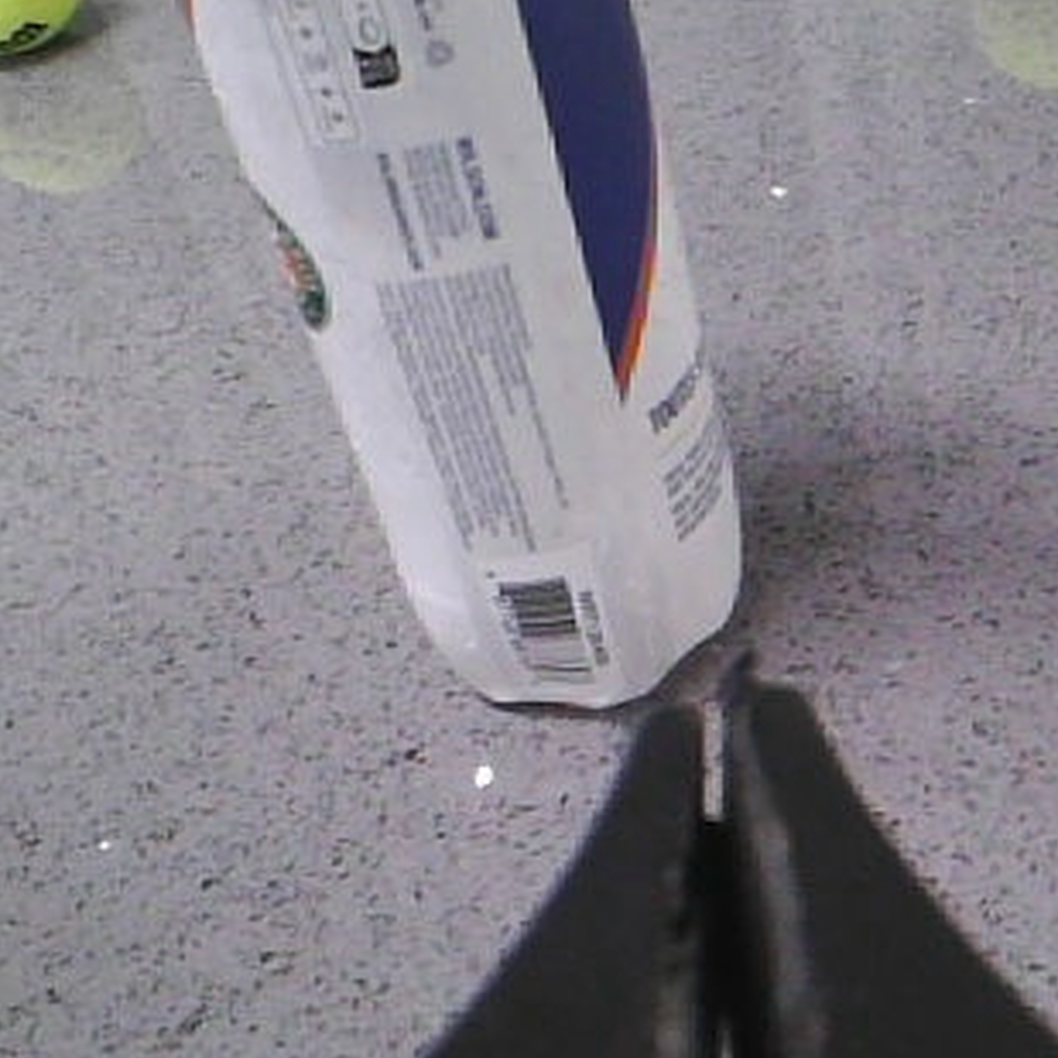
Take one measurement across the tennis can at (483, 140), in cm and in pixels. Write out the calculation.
Physical span ≈ 6.6 cm
Opposite edges: (275, 222), (645, 77)
Span in pixels = √((645 − 275)² + (222 − 77)²) = 397 px
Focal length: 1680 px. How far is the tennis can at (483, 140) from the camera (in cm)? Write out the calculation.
Depth = focal length × physical span / span in pixels = 1680 × 6.6 / 397 = 27.9 cm
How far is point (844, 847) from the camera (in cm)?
9.1
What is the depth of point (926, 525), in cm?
38.5
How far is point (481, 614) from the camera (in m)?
0.340
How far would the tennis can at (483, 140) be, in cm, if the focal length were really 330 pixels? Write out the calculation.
Depth = focal length × physical span / span in pixels = 330 × 6.6 / 397 = 5.5 cm
